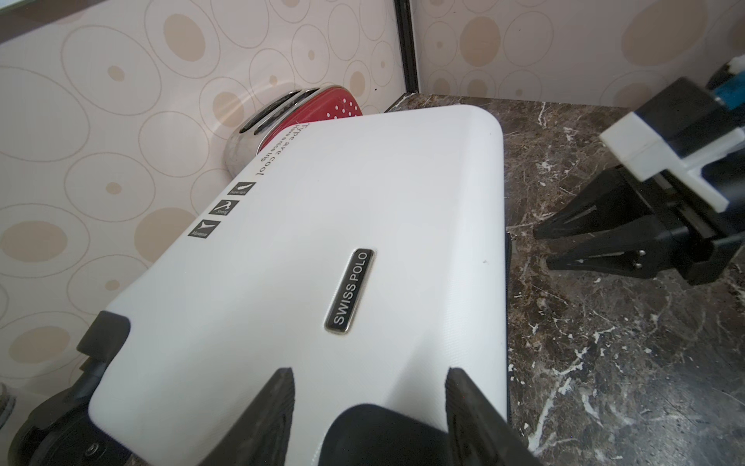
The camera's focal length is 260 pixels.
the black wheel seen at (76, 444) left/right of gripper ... left
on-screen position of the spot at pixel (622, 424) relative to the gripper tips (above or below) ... below
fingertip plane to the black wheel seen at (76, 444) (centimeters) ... 3
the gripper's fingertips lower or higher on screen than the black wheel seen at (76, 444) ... higher
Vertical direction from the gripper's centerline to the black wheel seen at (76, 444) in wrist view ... down
